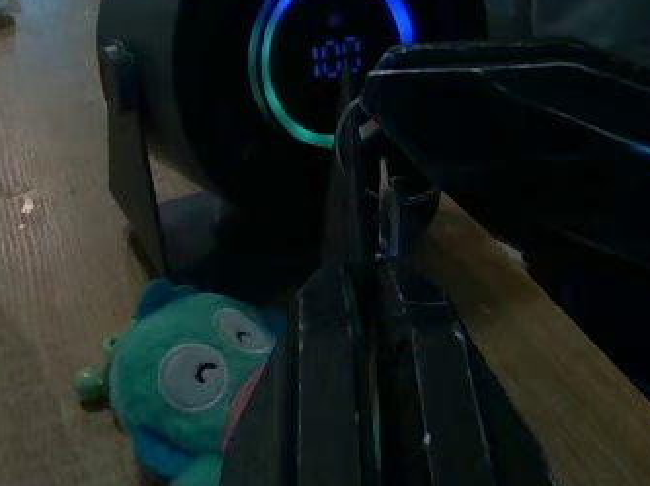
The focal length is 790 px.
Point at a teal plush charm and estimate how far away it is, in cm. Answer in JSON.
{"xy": [192, 346], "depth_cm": 27.7}
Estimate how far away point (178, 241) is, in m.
0.378
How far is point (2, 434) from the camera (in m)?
0.289
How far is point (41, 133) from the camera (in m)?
0.451
